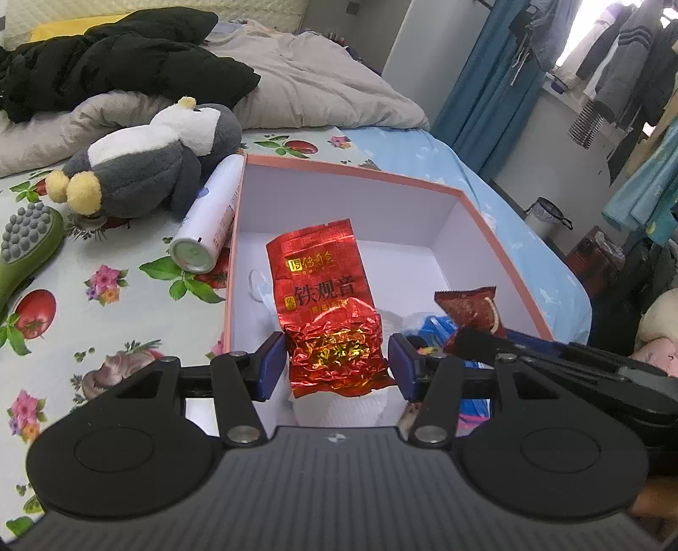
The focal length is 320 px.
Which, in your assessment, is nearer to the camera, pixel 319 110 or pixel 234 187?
pixel 234 187

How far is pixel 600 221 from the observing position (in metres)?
1.540

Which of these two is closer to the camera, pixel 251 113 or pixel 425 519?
pixel 425 519

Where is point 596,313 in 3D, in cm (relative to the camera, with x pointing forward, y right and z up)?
(119.0, 130.0, -23.9)

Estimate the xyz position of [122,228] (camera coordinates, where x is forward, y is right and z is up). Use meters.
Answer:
(0.358, -0.294, 0.051)

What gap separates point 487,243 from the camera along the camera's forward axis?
1.239ft

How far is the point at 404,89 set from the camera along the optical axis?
185.3 centimetres

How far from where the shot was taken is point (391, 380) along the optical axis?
147 mm

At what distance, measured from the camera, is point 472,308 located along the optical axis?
0.199m

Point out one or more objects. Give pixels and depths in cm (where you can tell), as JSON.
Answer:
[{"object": "green massage brush", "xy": [30, 241]}, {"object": "white spray can", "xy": [208, 216], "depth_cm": 34.7}, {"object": "pink-rimmed white box", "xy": [406, 212], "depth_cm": 44.1}, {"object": "grey duvet", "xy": [313, 80], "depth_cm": 73.9}, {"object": "shiny red tea packet", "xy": [326, 296], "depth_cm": 17.4}]

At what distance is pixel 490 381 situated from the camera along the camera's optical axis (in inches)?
3.50

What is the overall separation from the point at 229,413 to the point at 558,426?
0.253ft

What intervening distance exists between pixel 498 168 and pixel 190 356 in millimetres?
2407

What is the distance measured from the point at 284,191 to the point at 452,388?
34.1 cm

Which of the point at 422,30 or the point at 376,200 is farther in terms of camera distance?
the point at 422,30

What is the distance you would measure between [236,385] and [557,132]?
2.383m

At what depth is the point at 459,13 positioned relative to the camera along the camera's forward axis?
57.96 inches

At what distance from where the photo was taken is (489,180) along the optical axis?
7.148ft
